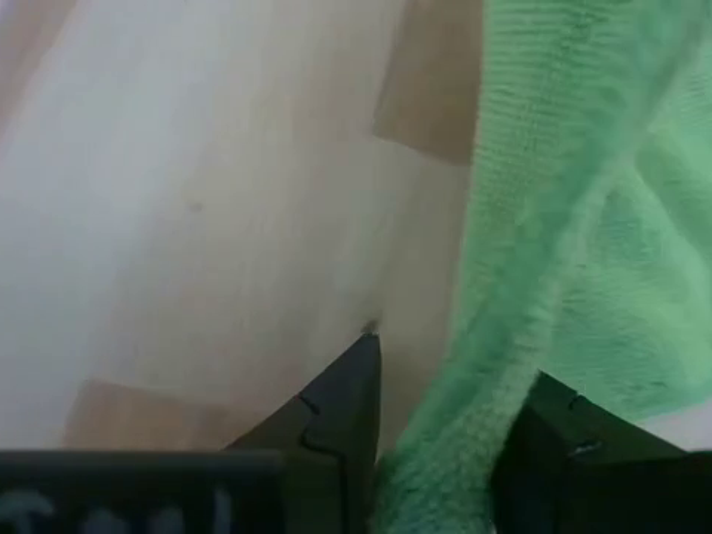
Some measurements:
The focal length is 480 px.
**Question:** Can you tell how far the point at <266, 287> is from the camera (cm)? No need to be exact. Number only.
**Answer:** 11

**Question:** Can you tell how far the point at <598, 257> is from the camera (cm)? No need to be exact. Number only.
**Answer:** 13

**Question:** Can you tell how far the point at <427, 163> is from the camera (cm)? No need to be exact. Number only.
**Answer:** 13

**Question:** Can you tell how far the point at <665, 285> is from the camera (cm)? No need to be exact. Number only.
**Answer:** 13

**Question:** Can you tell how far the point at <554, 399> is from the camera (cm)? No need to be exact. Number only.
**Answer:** 7

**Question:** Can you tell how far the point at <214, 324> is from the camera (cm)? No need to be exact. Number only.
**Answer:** 11

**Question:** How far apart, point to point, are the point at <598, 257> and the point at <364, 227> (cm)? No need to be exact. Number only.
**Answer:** 6

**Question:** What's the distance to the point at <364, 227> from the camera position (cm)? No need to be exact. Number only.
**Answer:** 12

